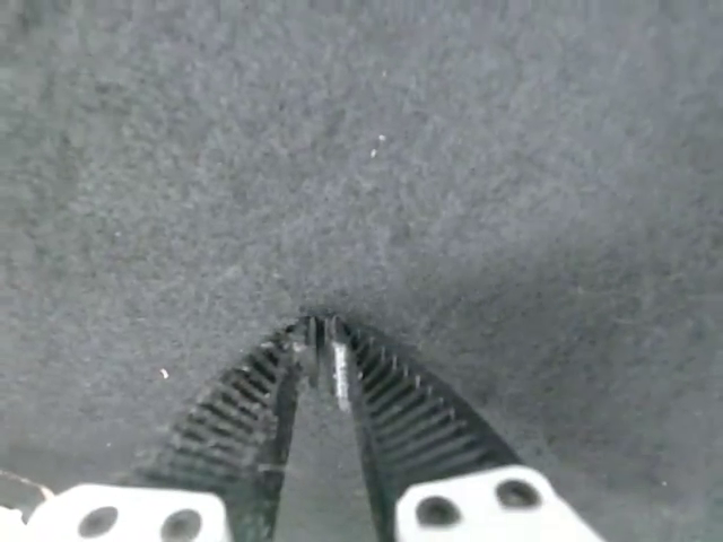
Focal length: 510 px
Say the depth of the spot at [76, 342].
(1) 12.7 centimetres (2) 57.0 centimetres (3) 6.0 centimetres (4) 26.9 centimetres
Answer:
1
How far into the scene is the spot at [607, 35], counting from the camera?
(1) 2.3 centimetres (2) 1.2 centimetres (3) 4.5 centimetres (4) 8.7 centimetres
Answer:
4
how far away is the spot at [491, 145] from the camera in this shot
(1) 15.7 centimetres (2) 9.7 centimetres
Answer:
2
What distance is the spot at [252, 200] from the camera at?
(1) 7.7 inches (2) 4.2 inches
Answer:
2
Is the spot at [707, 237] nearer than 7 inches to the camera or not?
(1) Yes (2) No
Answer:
1
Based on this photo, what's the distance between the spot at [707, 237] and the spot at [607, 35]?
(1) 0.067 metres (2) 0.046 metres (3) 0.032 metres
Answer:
2
